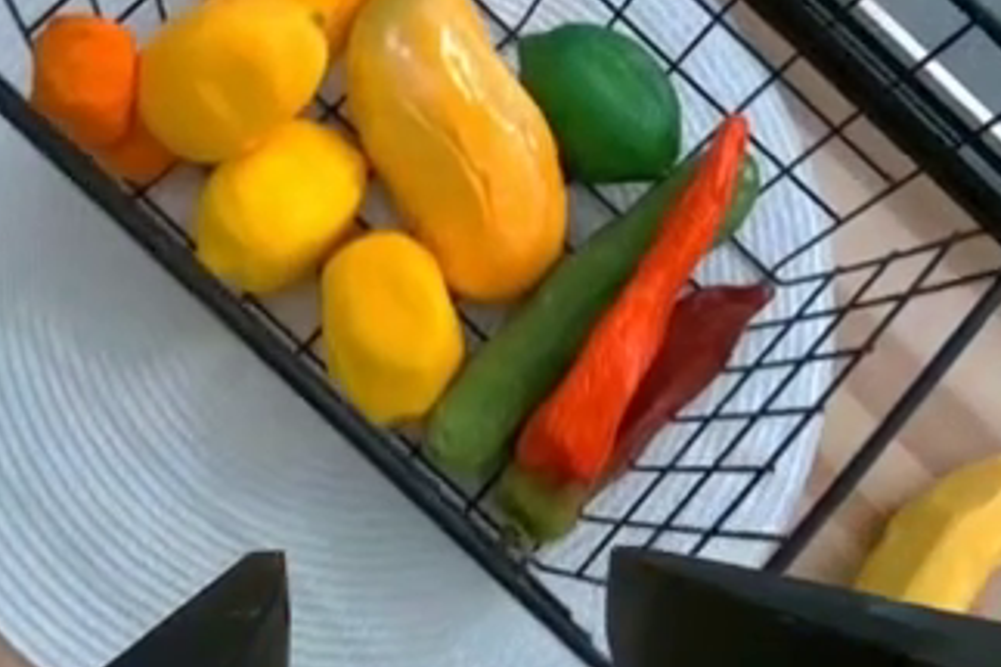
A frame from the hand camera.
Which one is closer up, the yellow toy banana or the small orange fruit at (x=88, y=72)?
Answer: small orange fruit
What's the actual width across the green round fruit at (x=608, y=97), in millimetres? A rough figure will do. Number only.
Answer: 46
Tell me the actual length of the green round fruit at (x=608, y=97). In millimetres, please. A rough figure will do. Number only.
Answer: 64
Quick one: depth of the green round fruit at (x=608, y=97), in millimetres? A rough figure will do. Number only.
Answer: 360
